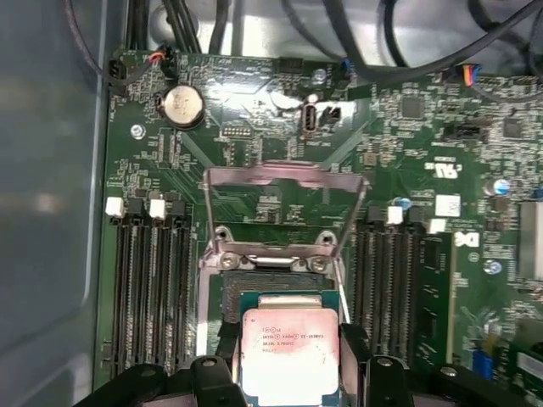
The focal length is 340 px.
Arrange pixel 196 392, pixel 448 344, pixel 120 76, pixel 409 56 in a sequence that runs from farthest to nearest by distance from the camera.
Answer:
pixel 409 56
pixel 120 76
pixel 448 344
pixel 196 392

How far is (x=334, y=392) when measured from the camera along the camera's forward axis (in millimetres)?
149

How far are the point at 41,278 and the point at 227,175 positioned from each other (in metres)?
0.09

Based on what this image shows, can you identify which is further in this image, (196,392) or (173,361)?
(173,361)

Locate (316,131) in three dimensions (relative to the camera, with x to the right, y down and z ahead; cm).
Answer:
(2.5, -4.1, 18.1)

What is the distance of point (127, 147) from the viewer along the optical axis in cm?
17.7

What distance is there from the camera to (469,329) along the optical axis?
0.601ft

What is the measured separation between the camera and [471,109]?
18.5cm

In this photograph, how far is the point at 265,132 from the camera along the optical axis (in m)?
0.18

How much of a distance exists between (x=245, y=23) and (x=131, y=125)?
9.0 cm

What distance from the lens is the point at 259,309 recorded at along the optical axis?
149mm

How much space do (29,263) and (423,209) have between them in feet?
0.60

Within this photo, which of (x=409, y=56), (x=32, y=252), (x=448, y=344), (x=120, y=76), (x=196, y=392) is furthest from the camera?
(x=409, y=56)

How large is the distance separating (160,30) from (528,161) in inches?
8.74

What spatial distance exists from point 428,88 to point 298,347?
0.502 ft

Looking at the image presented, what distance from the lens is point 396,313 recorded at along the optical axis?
0.587ft

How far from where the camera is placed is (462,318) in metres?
0.18

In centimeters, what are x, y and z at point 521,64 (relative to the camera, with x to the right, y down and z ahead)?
(15.0, -8.6, 19.9)

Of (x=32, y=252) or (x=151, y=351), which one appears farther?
(x=151, y=351)

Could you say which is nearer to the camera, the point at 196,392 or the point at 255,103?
the point at 196,392

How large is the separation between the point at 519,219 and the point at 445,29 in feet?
0.39

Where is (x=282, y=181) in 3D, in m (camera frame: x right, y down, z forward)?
(0.006, -0.014, 0.180)

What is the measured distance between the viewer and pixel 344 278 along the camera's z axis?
7.06 inches
